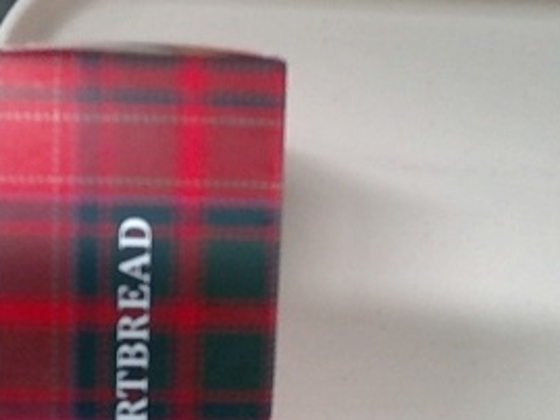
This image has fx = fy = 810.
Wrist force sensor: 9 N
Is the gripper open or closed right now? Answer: I can't tell, because no part of the gripper is visible in the photo.
please estimate depth for the slim red-tartan cardboard cookie box located at (130, 385)
(in inches) Answer: 4.2 in.
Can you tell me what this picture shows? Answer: A red and dark green tartan box with white lettering ending in "RTBREAD" is partly in view on the left, against a plain cream-coloured surface.
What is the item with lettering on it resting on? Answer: A pale, cream-coloured surface
Looking at this photo, is point (527, 227) or point (184, 256) farther from where the picture was taken? Answer: Point (527, 227).
how far apart point (111, 55) and the slim red-tartan cardboard cookie box located at (130, 385)
(in inches) Answer: 1.7 in.
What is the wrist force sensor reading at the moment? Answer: The wrist force sensor reads 9 N.
